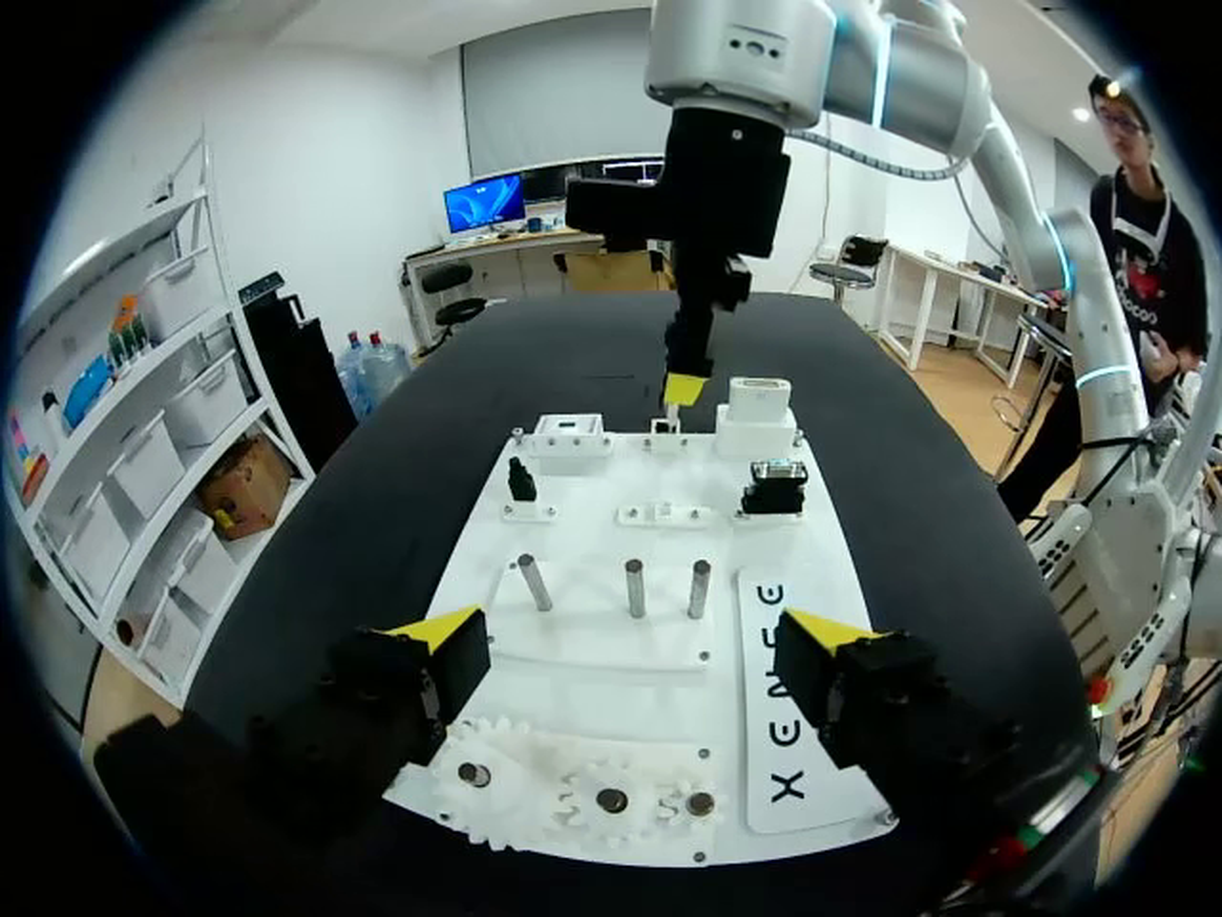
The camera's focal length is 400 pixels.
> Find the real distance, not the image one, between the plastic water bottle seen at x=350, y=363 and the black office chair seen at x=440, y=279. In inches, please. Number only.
28.1
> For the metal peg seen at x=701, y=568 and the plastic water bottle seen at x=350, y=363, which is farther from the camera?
plastic water bottle
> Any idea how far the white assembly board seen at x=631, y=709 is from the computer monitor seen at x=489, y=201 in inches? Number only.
127.8
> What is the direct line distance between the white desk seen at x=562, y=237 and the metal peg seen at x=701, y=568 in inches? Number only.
99.8
